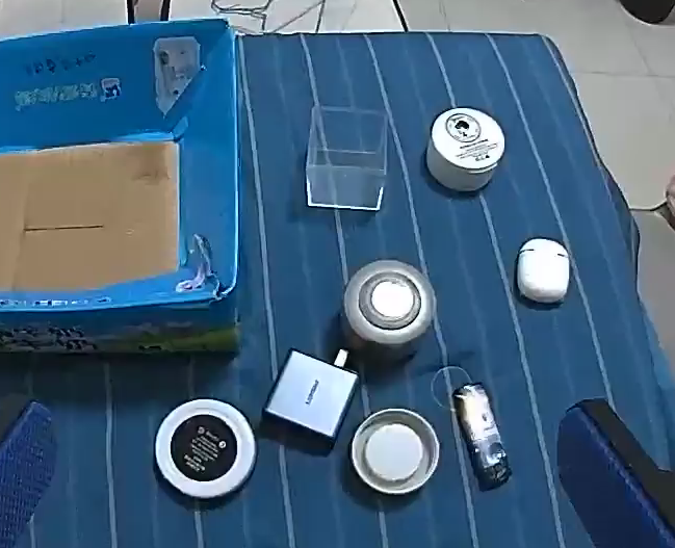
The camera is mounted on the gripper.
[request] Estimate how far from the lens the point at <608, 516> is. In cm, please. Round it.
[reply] 9 cm
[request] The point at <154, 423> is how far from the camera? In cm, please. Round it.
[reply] 48 cm
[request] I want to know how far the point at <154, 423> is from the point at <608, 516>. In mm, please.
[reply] 432 mm
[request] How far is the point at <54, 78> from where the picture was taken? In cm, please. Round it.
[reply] 52 cm
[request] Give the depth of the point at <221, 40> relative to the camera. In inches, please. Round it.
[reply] 20 in
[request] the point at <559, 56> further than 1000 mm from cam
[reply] no
